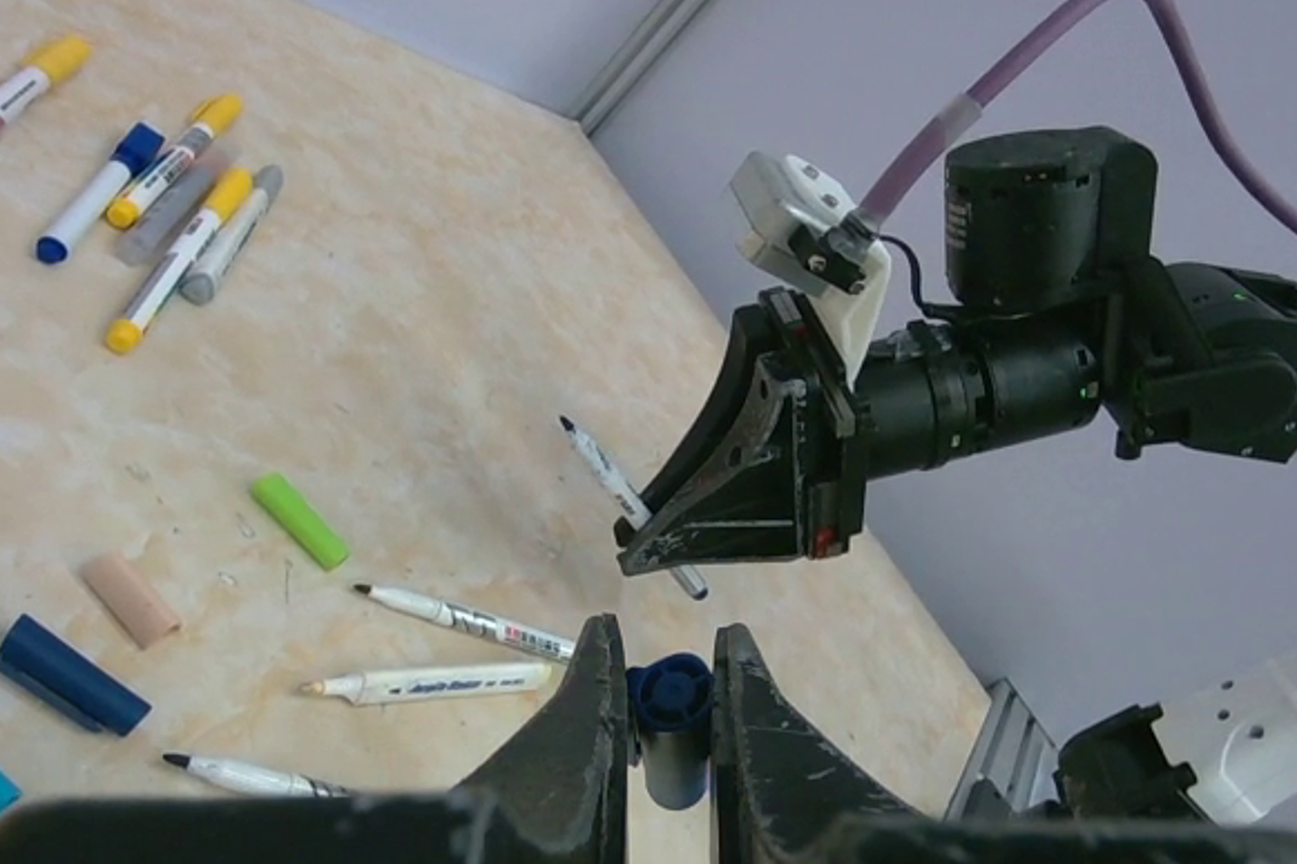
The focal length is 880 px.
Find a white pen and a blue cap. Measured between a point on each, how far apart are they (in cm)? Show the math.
White pen: pixel (635, 512), depth ~ 37.6 cm
Blue cap: pixel (45, 664), depth ~ 23.1 cm
Gap across the image ~ 15.8 cm
Depth gap = 37.6 - 23.1 = 14.5 cm
Straight-line distance = sqrt(gap across the image**2 + depth gap**2) = sqrt(15.8**2 + 14.5**2) = 21.4 cm
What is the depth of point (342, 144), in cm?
52.5
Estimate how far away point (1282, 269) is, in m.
0.69
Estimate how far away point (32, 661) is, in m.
0.23
